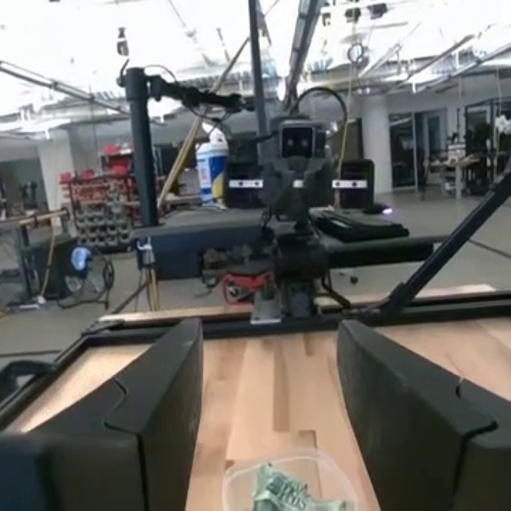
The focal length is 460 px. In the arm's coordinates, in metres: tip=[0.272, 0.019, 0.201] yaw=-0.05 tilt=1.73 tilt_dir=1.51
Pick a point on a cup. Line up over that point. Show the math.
Cup: pixel (286, 487)
Going straight down, the gripper lands: below the image
Error right in the image ≈ 0.010 m
Error up in the image ≈ 0.169 m
Image right, in the arm's axes = (cos(yaw), sin(yaw)) = (cos(-0.05), sin(-0.05)) = (0.999, -0.050)
Image up, in the arm's axes = (-sin(yaw), cos(yaw)) = (0.050, 0.999)
Move = error right × image right + error up × image up = 0.010 × (0.999, -0.050) + 0.169 × (0.050, 0.999) = (0.018, 0.168) m
New position = tip + move = (0.272, 0.019) + (0.018, 0.168) = (0.290, 0.187) m
Length of the move = √(0.018² + 0.168²) = 0.169 m
Lined up already (within 0.02 m)? 0.169 ≥ 0.02, so no
